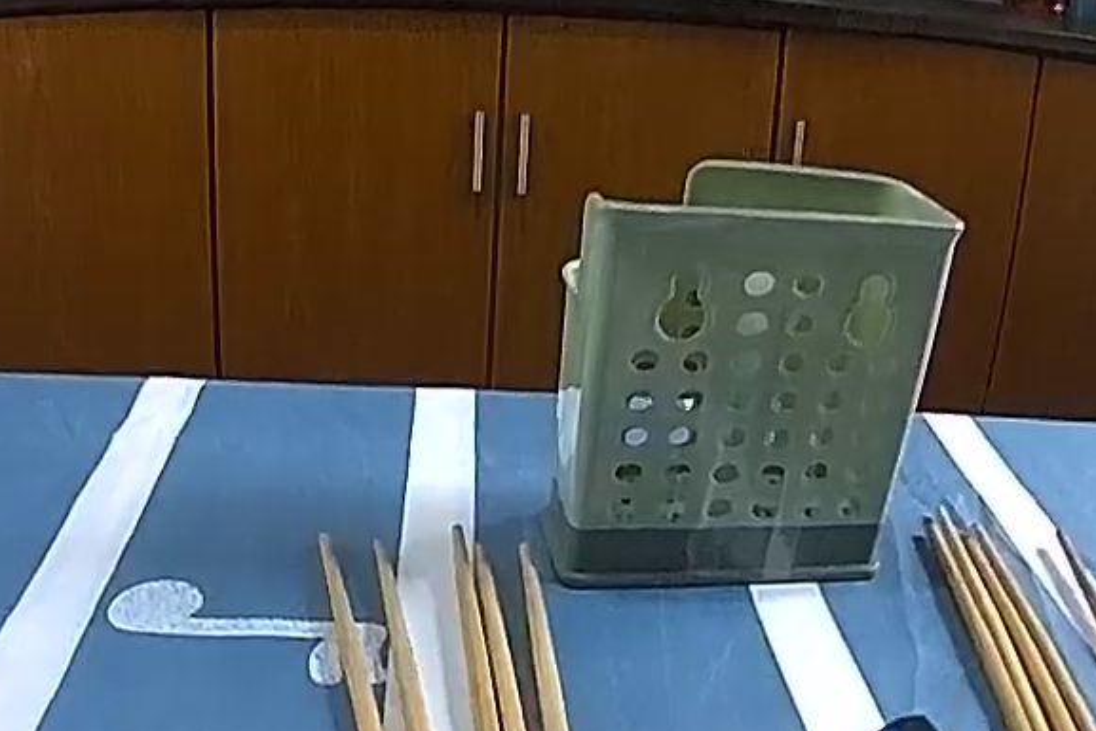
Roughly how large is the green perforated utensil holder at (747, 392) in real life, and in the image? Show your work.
Physical size ≈ 15.7 cm
Edge pixels: (731, 583), (773, 164)
Size in pixels = √((773 − 731)² + (583 − 164)²) = 421 px
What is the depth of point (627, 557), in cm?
41.7
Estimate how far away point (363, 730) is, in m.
0.341
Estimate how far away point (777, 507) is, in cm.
41.0
